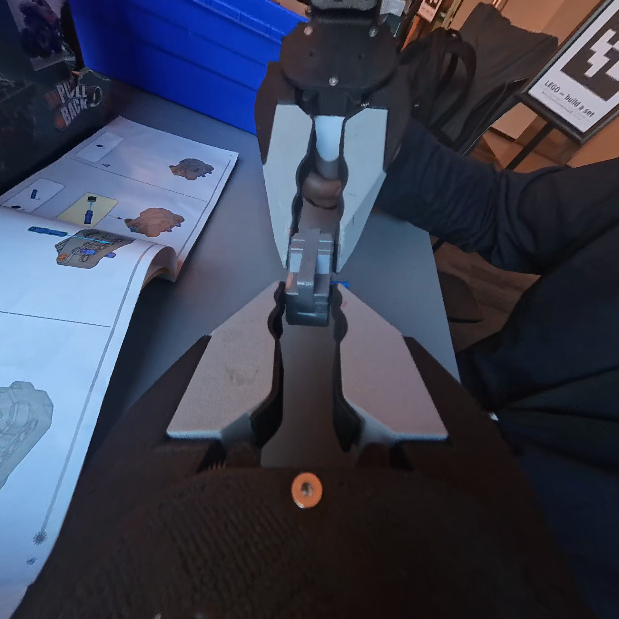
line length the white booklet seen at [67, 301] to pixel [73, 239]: 37 mm
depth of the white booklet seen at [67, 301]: 123 mm
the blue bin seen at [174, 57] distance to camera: 294 mm
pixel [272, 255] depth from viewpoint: 237 mm
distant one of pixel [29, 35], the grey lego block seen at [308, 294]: pixel [29, 35]
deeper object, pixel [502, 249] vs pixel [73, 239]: pixel [502, 249]
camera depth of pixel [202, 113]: 340 mm
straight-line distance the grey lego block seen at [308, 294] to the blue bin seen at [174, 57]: 359 mm
